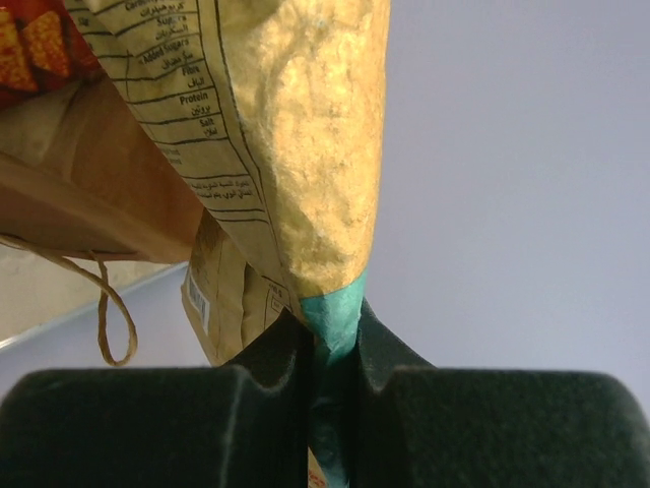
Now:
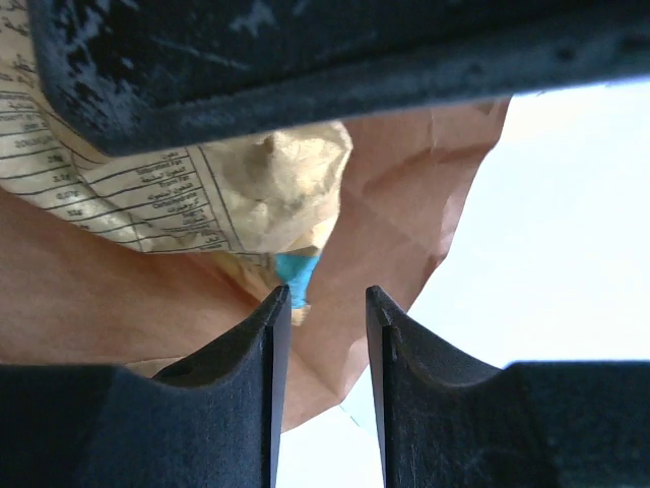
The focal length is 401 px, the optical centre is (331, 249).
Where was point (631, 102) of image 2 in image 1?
out of view
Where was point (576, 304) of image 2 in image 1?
[422, 154]
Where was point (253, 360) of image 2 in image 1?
on the gripper
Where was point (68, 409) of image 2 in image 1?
on the gripper
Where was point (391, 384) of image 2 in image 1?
on the gripper
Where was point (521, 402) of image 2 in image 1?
on the gripper
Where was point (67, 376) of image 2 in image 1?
on the gripper
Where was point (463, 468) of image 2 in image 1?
on the gripper
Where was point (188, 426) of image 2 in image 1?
on the gripper
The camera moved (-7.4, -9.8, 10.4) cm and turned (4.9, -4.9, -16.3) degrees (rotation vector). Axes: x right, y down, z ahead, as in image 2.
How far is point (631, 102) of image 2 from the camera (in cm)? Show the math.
In image 1: out of view, so can't triangulate
Estimated depth ≈ 38.3 cm
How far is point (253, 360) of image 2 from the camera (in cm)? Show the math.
In image 1: it moves with the camera, so can't triangulate
Estimated depth ≈ 8.2 cm
